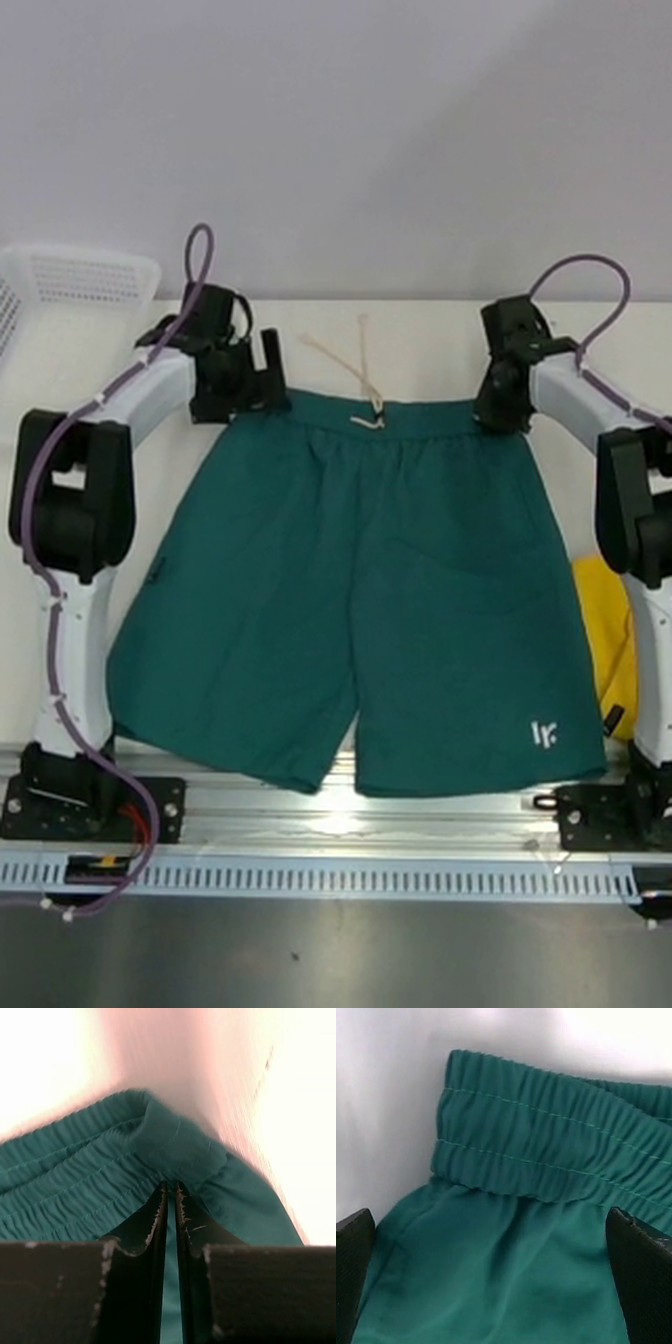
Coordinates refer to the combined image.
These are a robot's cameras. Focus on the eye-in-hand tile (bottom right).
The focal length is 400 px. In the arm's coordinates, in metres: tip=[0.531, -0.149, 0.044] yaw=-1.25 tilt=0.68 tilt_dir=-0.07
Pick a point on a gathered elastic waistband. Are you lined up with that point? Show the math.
Gathered elastic waistband: at (591, 1156)
Spot straight below the gripper: (481, 1207)
Error right in the image ~ 0.047 m
Error up in the image ~ 0.017 m
Image right, in the arm's axes = (cos(yaw), sin(yaw)) = (cos(-1.25), sin(-1.25)) = (0.315, -0.949)
Image up, in the arm's axes = (-sin(yaw), cos(yaw)) = (0.949, 0.315)
Move = error right * image right + error up * image up = 0.047 * (0.315, -0.949) + 0.017 * (0.949, 0.315) = (0.031, -0.039) m
Target = tip + move = (0.531, -0.149) + (0.031, -0.039) = (0.562, -0.188) m
Length of the move = sqrt(0.031**2 + (-0.039)**2) = 0.050 m
Lined up (within 0.02 m)? 0.050 >= 0.02, so no
